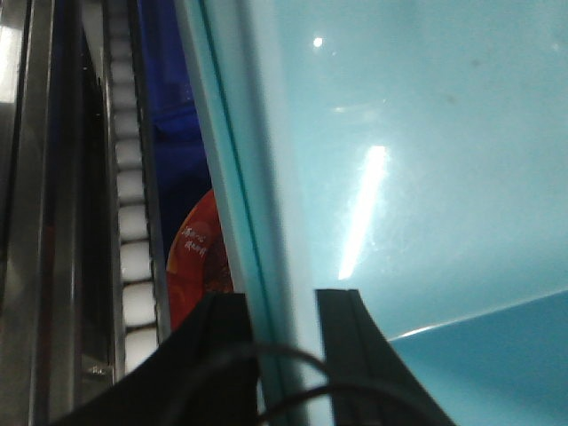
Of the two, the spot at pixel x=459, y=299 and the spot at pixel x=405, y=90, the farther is the spot at pixel x=459, y=299.
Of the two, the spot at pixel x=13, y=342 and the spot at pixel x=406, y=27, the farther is the spot at pixel x=13, y=342.
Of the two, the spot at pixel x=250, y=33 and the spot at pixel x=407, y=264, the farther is the spot at pixel x=407, y=264.
